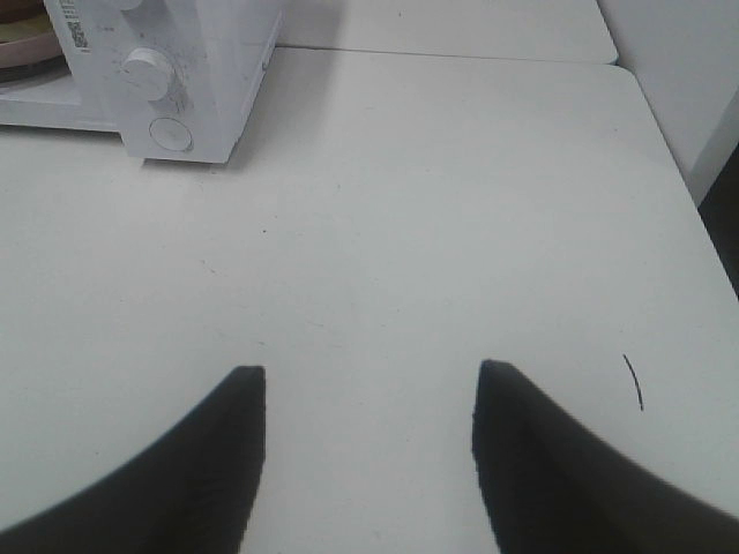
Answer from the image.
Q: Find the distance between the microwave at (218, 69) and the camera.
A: around 474 millimeters
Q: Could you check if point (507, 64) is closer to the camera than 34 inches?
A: yes
